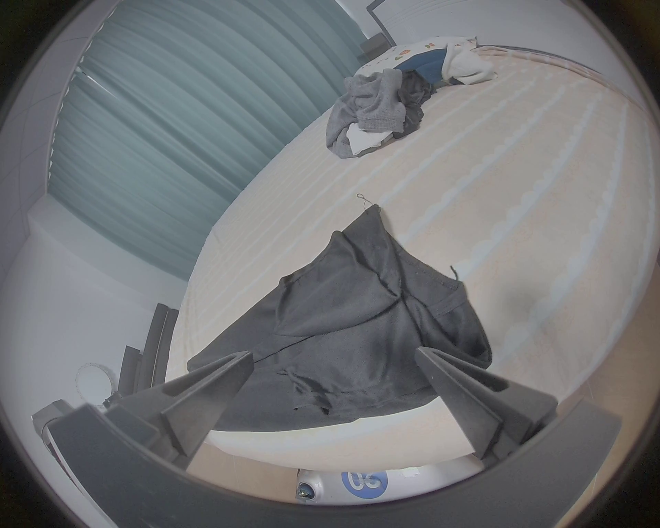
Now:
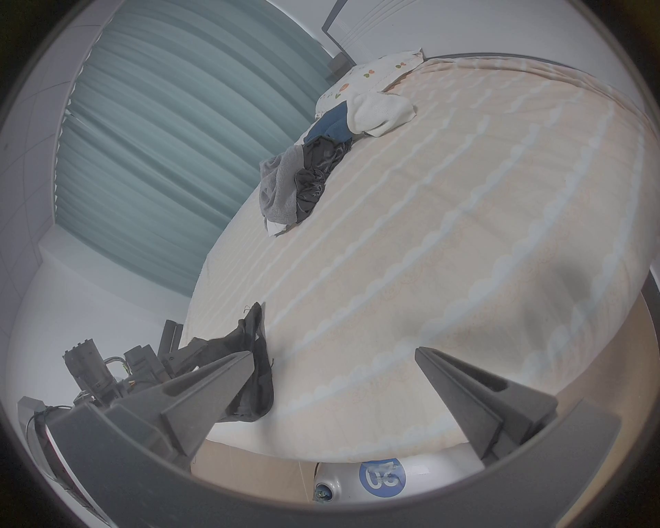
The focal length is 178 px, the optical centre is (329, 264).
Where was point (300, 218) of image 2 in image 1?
[406, 130]
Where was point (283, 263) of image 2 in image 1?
[397, 167]
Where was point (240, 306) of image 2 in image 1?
[310, 236]
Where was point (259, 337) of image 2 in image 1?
[394, 249]
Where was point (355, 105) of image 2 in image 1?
[455, 51]
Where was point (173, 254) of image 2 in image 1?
[173, 230]
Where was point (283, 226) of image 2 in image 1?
[384, 135]
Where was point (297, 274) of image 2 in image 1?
[438, 167]
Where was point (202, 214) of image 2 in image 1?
[211, 185]
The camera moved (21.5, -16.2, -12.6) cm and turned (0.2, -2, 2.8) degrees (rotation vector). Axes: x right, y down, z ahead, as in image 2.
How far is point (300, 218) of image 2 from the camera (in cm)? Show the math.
In image 1: (406, 130)
Lens distortion: too large to triangulate
Depth ≈ 40.3 cm
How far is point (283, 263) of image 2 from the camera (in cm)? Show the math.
In image 1: (397, 167)
Lens distortion: too large to triangulate
Depth ≈ 38.4 cm
